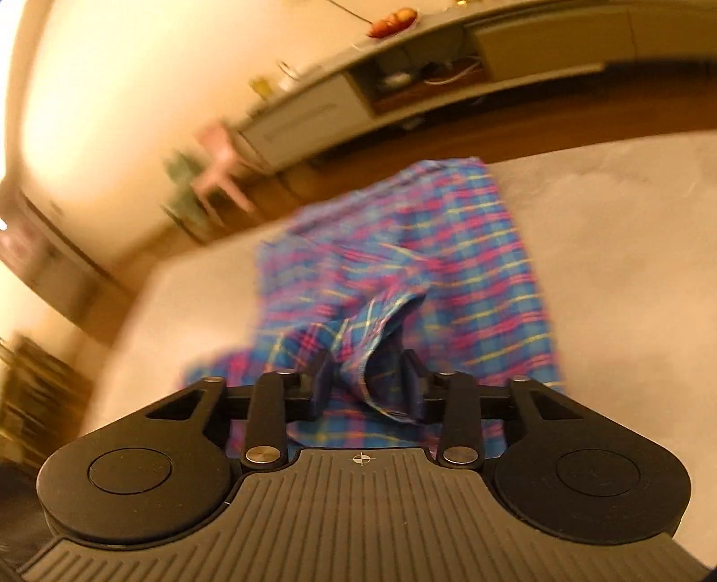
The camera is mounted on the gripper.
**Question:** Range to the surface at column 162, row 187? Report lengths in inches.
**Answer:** 89.5 in.

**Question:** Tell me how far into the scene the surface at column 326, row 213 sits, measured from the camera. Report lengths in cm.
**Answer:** 32.9 cm.

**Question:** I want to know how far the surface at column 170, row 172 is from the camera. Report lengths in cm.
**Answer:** 202.8 cm.

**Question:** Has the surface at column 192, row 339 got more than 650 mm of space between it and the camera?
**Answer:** No.

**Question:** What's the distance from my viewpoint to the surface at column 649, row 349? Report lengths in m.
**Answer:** 0.115 m.

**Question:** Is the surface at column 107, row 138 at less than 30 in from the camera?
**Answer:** No.

